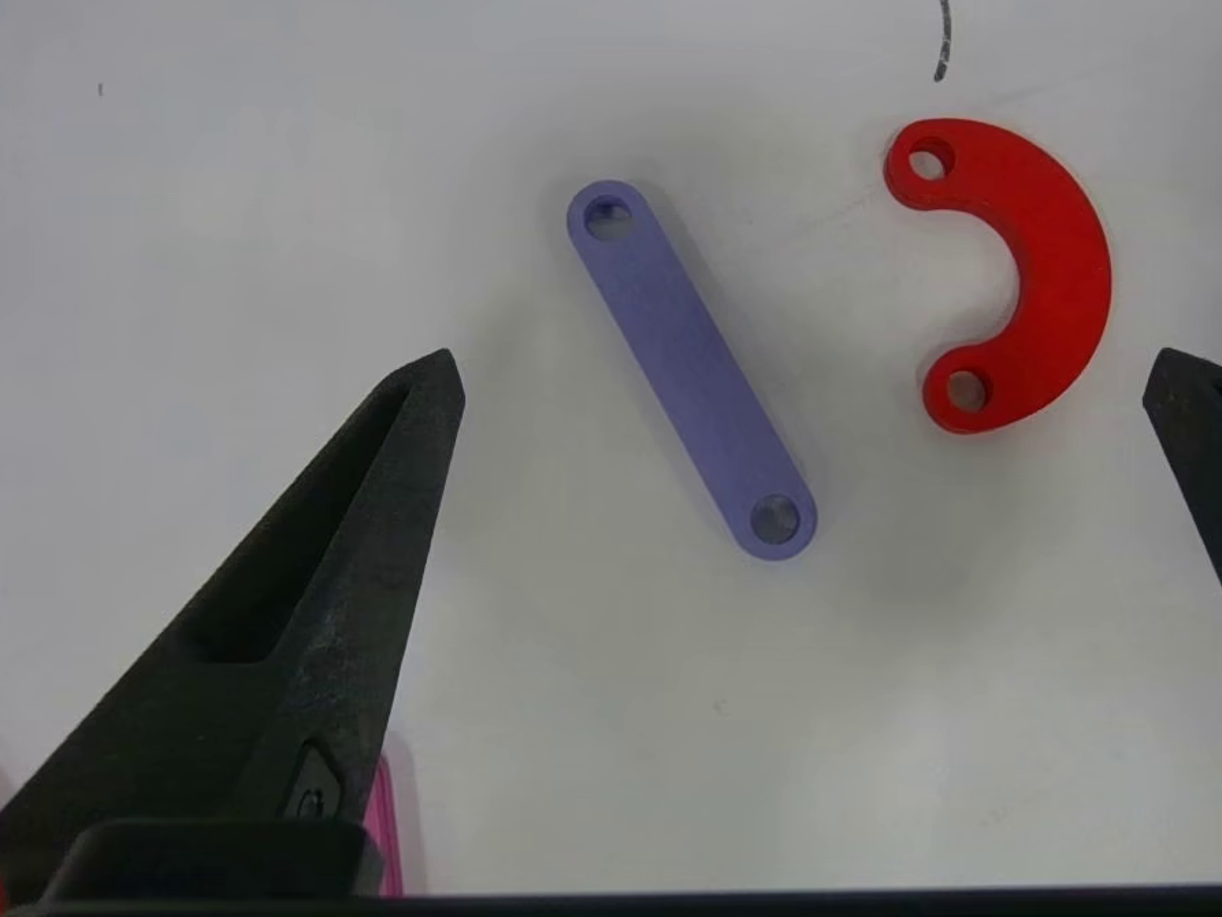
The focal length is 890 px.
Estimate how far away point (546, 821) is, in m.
0.179
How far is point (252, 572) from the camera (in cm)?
8.2
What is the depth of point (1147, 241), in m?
0.201
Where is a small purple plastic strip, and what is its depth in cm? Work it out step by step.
Position in the image: (691, 368)
Opposite edges: (591, 183), (794, 554)
Apparent span = √((794 − 591)² + (554 − 183)²) = 423 px
Actual span ≈ 8.8 cm
Depth = focal length × actual span / apparent span = 890 × 8.8 / 423 = 18.5 cm
